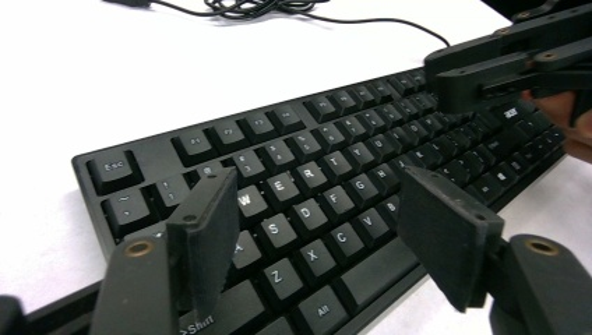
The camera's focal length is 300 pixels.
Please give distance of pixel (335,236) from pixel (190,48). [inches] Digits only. 7.1
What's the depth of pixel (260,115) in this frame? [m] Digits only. 0.175
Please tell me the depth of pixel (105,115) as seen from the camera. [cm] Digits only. 17.4
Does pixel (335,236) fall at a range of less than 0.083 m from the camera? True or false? False.
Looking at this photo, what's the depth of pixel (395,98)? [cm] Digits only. 23.1
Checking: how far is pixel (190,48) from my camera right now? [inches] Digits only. 9.1
